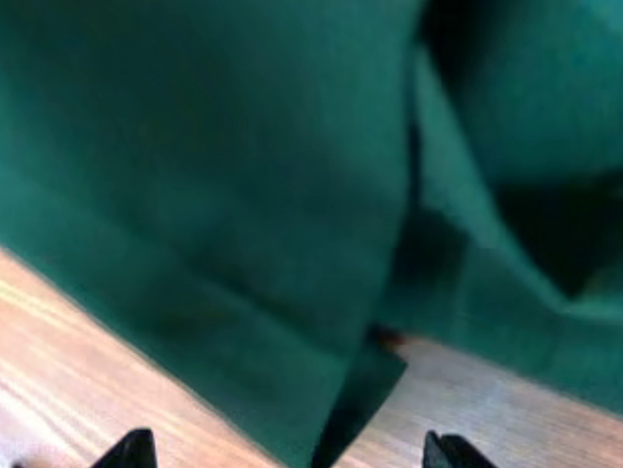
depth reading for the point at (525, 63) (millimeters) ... 87
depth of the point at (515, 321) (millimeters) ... 112
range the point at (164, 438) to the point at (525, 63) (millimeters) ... 224
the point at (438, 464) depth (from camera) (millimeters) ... 89
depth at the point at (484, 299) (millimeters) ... 114
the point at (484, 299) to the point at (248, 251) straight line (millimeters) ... 46
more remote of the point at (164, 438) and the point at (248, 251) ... point at (164, 438)
